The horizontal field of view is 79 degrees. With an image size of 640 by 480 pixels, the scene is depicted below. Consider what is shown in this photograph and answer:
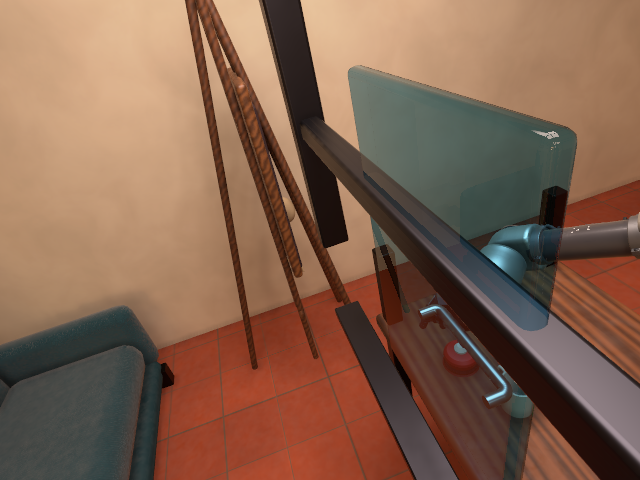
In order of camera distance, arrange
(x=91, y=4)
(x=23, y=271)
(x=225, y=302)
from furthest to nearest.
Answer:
1. (x=225, y=302)
2. (x=23, y=271)
3. (x=91, y=4)

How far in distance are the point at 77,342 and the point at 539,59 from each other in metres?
3.094

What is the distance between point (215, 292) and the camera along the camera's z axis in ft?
8.213

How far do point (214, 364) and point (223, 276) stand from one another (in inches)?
21.47

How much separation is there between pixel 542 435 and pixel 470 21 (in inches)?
80.82

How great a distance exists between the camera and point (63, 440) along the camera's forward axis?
1.674m

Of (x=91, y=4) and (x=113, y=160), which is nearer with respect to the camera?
(x=91, y=4)

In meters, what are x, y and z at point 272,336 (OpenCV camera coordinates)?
(-0.306, 0.622, 2.482)

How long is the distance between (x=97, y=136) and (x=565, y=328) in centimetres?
211.2

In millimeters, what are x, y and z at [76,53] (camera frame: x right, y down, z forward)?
(-1075, -823, 1699)

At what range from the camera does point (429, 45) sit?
2.099 meters

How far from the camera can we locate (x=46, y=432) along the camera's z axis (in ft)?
5.669

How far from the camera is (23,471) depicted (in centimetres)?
158.9

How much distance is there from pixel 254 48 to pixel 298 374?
1741 millimetres

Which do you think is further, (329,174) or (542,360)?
(329,174)

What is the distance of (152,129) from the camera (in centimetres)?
193.1

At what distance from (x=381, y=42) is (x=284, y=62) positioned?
54.96 inches

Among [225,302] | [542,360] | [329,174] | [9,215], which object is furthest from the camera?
[225,302]

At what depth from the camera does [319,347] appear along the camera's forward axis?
2.326 meters

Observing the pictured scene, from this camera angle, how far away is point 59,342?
6.660 ft

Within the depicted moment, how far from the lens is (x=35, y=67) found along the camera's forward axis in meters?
1.684

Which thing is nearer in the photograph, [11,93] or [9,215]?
[11,93]

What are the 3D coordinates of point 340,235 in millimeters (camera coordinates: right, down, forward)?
(60, -13, 1118)
